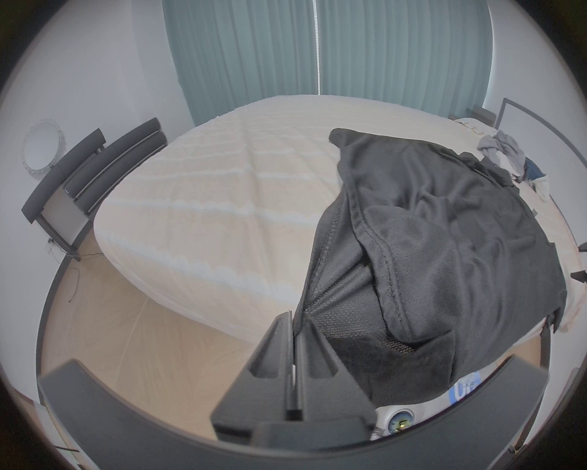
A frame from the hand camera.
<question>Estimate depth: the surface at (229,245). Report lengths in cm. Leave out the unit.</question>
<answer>14.5</answer>
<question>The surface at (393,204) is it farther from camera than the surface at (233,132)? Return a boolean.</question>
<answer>false</answer>
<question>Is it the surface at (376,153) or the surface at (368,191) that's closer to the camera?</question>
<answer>surface at (368,191)</answer>
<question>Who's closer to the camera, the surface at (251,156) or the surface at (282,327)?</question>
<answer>surface at (282,327)</answer>
